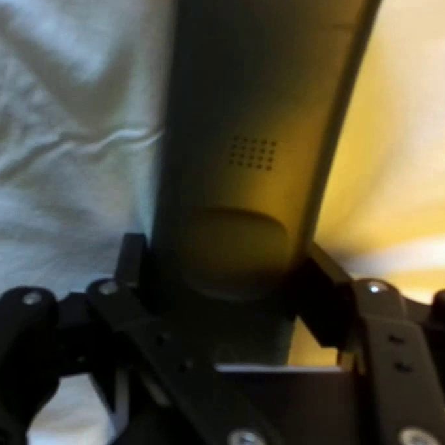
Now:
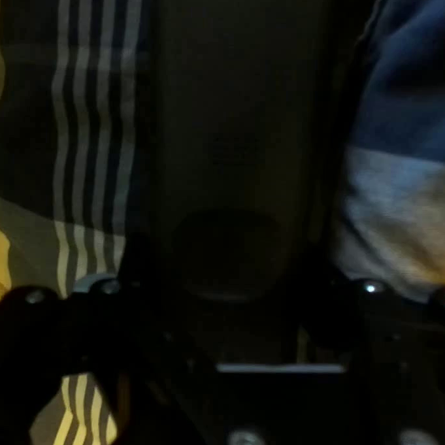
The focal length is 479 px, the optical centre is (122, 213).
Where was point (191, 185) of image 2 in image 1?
moved
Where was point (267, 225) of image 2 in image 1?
moved
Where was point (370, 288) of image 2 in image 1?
on the gripper
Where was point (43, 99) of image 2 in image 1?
out of view
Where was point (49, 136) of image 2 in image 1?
out of view
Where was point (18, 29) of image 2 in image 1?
out of view
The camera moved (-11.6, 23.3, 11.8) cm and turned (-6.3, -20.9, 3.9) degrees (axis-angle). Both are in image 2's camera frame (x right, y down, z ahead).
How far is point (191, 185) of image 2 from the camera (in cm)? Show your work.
Match in image 1: it moved, so can't triangulate
Depth by eye ≈ 13.7 cm
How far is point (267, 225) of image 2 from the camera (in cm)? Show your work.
Match in image 1: it moved, so can't triangulate
Depth by eye ≈ 13.8 cm
